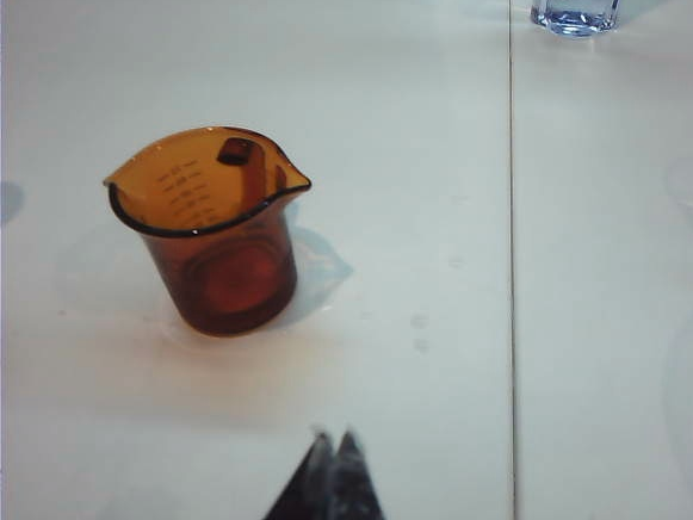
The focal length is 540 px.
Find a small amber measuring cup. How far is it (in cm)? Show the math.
Position in the image: (205, 192)
Endpoints: (172, 134), (283, 307)
Size in the image = √((283 − 172)² + (307 − 134)²) = 206 px
Physical size ≈ 7.9 cm
Depth = focal length × physical size ÷ size in the image = 540 × 7.9 ÷ 206 = 20.7 cm
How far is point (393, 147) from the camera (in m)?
0.300
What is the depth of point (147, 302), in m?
0.226
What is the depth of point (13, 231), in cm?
25.7
